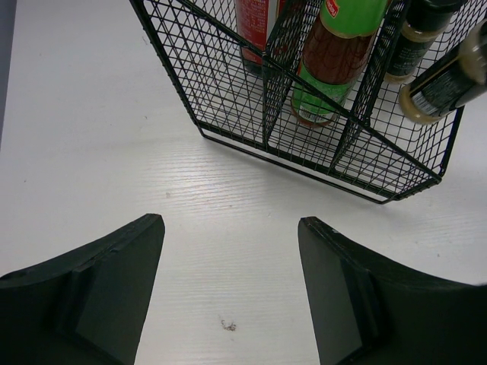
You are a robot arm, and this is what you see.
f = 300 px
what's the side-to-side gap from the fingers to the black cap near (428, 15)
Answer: Estimate: 15.7 centimeters to the right.
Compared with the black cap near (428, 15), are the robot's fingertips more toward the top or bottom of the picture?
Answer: The robot's fingertips are nearer the bottom of the picture than the black cap near (428, 15).
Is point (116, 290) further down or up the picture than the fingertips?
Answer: Point (116, 290) is further down in the picture.
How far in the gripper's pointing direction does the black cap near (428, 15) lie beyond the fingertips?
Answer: About 17.7 centimeters.
